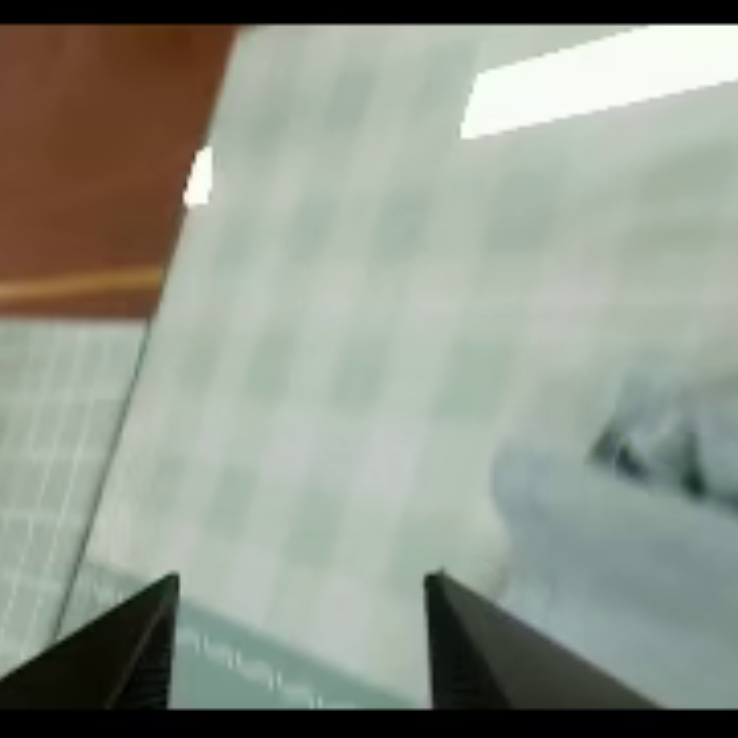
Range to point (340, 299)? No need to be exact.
514 millimeters.
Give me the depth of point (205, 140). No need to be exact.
700 millimeters.
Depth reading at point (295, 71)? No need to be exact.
629 millimeters.
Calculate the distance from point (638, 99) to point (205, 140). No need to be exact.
380 millimeters.
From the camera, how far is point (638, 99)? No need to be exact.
404 millimeters.
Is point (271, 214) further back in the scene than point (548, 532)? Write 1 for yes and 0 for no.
1
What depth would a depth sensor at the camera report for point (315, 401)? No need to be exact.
502 millimeters.
